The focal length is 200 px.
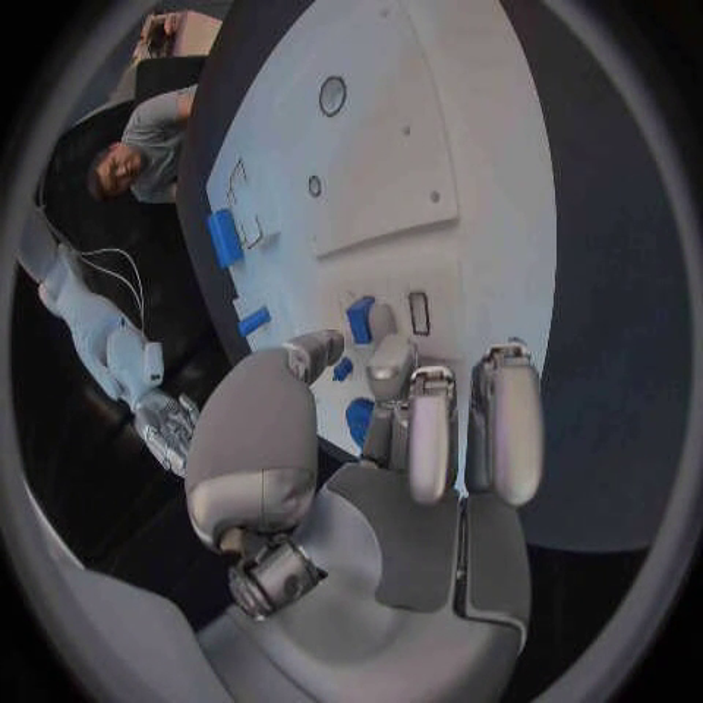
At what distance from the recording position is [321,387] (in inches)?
10.18

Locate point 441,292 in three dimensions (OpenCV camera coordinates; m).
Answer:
(0.051, -0.028, 0.106)

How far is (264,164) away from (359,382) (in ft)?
0.64

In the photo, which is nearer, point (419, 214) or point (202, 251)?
point (419, 214)

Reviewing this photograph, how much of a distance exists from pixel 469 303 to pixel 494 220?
0.04m

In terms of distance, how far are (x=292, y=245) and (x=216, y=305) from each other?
39.3cm

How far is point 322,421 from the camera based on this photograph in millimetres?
309

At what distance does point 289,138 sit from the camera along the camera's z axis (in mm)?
114

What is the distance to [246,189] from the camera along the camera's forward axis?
0.487 ft

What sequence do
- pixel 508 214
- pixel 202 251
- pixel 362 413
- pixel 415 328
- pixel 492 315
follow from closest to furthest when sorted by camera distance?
pixel 508 214, pixel 492 315, pixel 415 328, pixel 362 413, pixel 202 251

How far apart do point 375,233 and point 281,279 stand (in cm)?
12.7

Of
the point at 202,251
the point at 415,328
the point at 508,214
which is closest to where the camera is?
the point at 508,214

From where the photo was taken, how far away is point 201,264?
1.299ft

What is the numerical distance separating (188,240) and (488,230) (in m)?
0.67

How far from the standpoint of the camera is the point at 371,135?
8.6 cm

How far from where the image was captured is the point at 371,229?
4.49 inches

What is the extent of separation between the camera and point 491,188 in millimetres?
71

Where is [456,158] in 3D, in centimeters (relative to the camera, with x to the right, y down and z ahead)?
(5.2, -7.9, 7.4)

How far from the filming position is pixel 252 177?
0.468 ft

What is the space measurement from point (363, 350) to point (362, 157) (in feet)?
0.40

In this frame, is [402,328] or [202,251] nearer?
[402,328]

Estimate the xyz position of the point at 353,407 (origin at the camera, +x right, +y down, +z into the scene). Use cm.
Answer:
(0.0, 4.7, 20.9)
